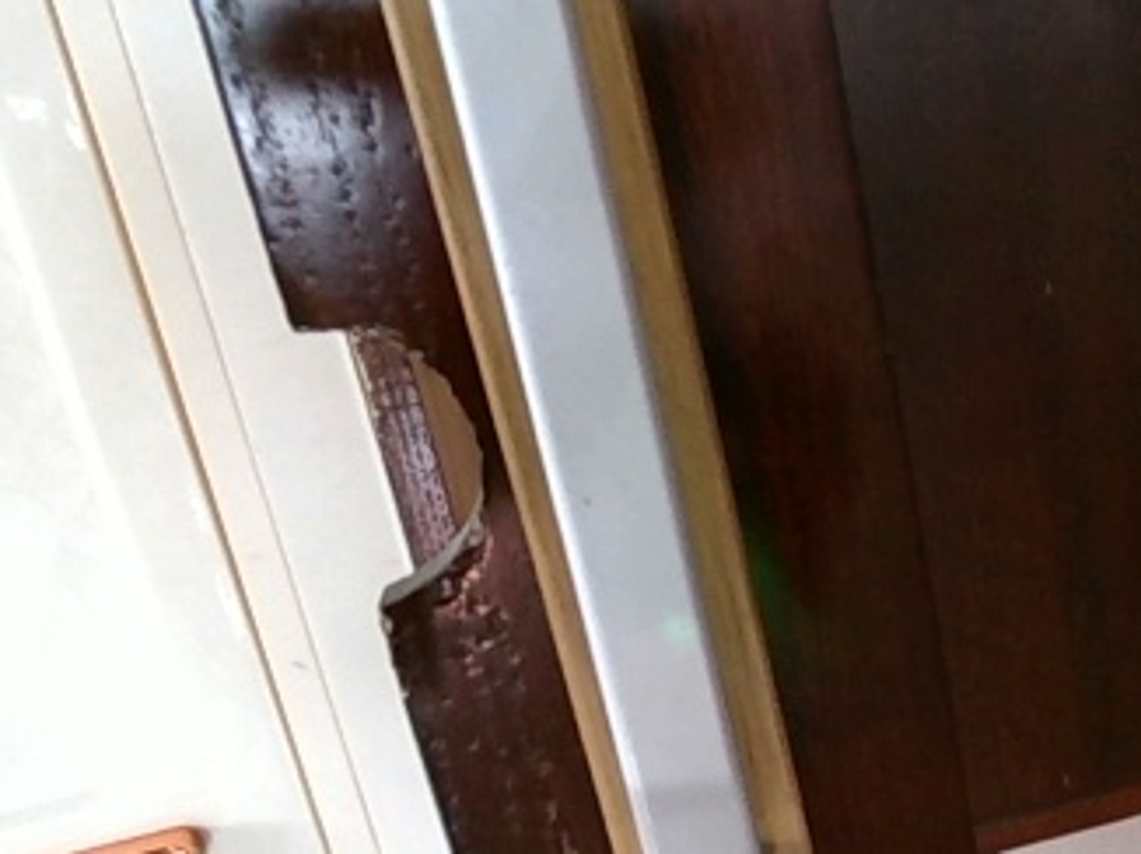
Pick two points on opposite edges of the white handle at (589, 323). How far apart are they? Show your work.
Real size ≈ 1.5 cm
Edges: (511, 341), (637, 312)
Size in the image = √((637 − 511)² + (341 − 312)²) = 129 px
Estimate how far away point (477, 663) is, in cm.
20.3
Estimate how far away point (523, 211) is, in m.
0.152
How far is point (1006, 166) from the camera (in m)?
0.312
